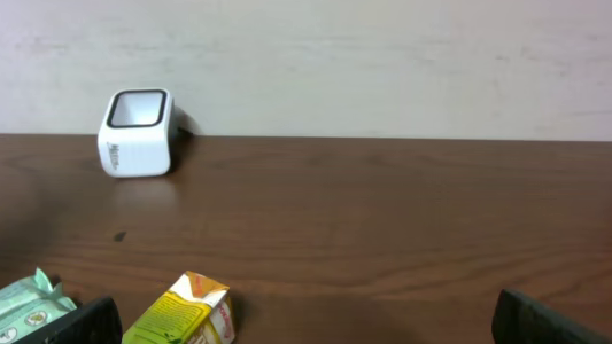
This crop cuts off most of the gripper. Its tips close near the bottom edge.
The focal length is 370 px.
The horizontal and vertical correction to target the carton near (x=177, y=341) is 7.0 cm to the left and 9.5 cm down.
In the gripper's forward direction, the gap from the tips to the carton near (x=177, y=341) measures 8.5 cm.
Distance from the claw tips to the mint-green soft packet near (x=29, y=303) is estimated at 27.1 cm.
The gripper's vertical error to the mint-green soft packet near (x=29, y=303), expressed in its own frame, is 11.7 cm down.
